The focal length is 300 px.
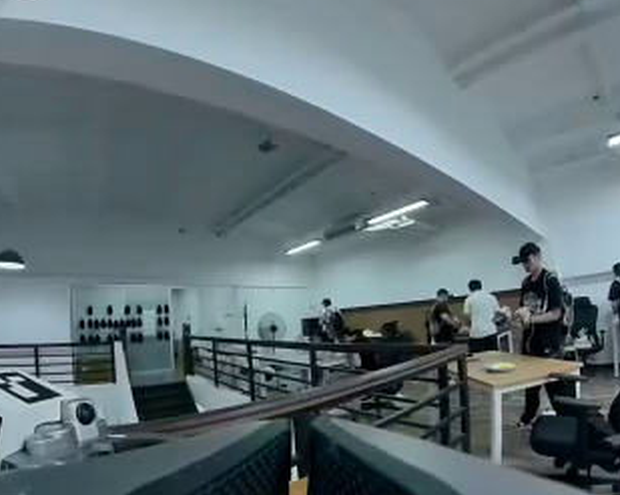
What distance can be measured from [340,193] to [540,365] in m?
4.307

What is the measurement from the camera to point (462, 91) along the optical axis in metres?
2.890

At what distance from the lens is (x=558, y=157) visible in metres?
4.037

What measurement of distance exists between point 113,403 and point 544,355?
20.679ft

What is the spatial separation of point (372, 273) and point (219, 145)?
3.959 metres

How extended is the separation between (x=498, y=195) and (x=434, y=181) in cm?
121.6

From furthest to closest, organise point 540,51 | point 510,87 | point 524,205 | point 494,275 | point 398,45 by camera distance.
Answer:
point 494,275 → point 524,205 → point 510,87 → point 540,51 → point 398,45

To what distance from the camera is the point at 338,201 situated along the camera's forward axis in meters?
5.954

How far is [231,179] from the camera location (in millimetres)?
5001

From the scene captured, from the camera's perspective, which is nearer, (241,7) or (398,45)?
(241,7)

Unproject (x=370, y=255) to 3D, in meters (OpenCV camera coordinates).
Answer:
(1.289, 0.162, 6.447)

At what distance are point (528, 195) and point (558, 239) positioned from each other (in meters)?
1.148

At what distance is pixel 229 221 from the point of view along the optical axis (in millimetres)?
6315

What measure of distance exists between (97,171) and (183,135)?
1746mm

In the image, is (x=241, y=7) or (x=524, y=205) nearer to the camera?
(x=241, y=7)

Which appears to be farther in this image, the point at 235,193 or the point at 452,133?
the point at 235,193

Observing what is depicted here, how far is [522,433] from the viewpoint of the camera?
84.38 inches

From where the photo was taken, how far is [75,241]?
540.2 centimetres

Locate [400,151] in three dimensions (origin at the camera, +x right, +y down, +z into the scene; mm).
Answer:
(524, -568, 1722)

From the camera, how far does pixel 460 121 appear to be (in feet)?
8.445

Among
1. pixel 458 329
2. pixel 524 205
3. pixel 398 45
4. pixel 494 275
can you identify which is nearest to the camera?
pixel 398 45

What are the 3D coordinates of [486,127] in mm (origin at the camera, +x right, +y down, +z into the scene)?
(2028, -1424, 3167)

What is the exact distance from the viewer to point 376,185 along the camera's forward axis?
5.340m
